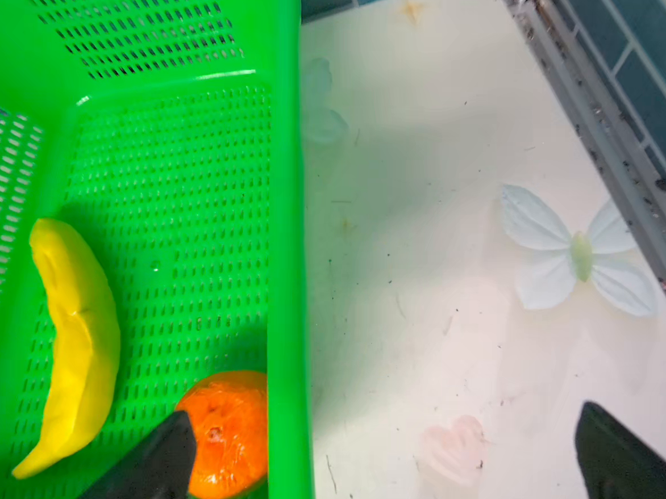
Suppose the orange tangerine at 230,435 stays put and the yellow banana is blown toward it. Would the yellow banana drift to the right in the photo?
yes
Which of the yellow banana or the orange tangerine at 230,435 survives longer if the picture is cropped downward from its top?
the orange tangerine
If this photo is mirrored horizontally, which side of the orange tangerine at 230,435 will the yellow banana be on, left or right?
right
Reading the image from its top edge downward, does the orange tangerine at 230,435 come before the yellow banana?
no
